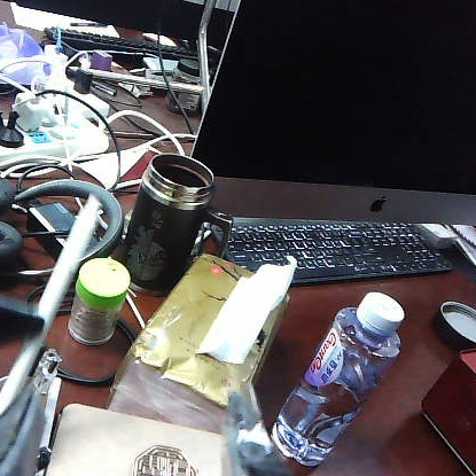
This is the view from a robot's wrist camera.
the green-lidded jar at pixel 101,286 how wide
Tell me briefly.
Answer: The green-lidded jar at pixel 101,286 is approximately 0.046 meters in width.
Please tell me how long the green-lidded jar at pixel 101,286 is. Tell me briefly.
Answer: At its longest, the green-lidded jar at pixel 101,286 measures roughly 0.093 meters.
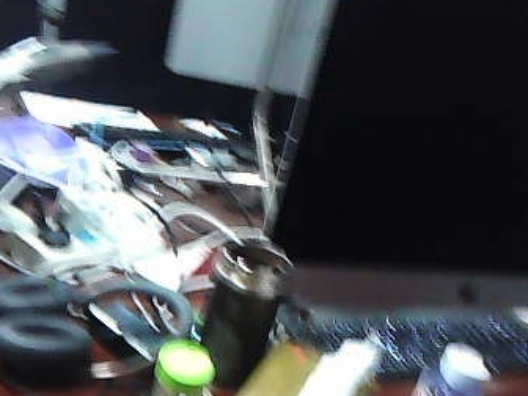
the green lid how wide
Tell me briefly.
Answer: The green lid is approximately 0.055 meters in width.
